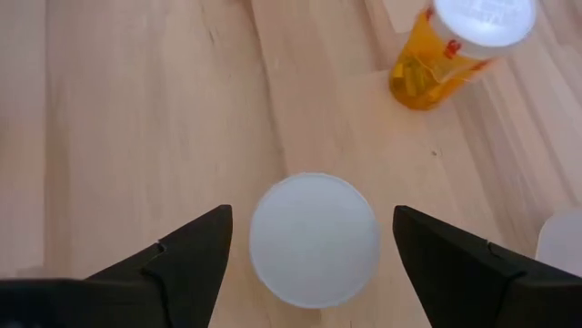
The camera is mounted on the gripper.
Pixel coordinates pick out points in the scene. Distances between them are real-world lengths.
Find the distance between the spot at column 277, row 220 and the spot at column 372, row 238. 0.034 m
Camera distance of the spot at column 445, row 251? 0.077 m
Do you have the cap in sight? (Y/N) Y
